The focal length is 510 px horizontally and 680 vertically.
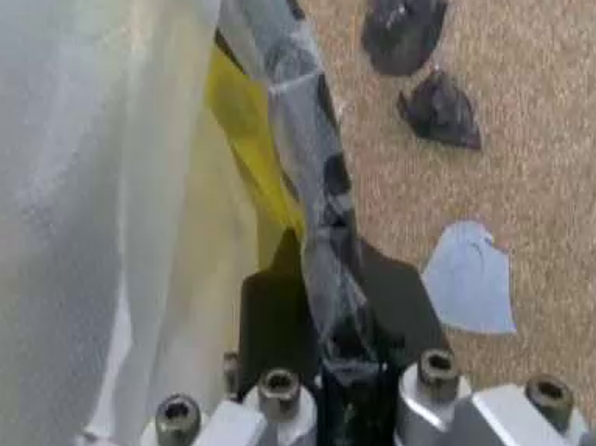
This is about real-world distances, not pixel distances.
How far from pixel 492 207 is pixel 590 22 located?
116 millimetres

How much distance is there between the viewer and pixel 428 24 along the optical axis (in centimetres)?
38.0

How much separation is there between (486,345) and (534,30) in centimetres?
16.8

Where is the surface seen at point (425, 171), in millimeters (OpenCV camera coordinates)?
(86, -26, 352)

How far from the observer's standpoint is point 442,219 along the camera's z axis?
340mm

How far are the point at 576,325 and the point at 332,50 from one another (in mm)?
219

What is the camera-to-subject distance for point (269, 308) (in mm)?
111

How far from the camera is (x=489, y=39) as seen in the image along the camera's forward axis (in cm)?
36.6

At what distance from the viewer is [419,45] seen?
1.237ft

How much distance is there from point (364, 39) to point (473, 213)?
0.426 ft

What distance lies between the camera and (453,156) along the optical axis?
1.147 ft

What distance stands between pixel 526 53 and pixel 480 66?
3.0 centimetres

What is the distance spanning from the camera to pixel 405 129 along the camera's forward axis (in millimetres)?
363

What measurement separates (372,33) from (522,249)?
0.16 meters

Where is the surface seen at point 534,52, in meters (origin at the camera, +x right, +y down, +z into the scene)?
(0.160, -0.087, 0.355)

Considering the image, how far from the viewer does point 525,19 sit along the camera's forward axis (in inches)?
14.28

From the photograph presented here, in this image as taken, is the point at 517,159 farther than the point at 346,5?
No

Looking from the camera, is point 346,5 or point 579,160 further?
point 346,5

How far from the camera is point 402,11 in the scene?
1.272 feet

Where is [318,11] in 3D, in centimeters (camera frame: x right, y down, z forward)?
(1.5, -12.5, 40.6)
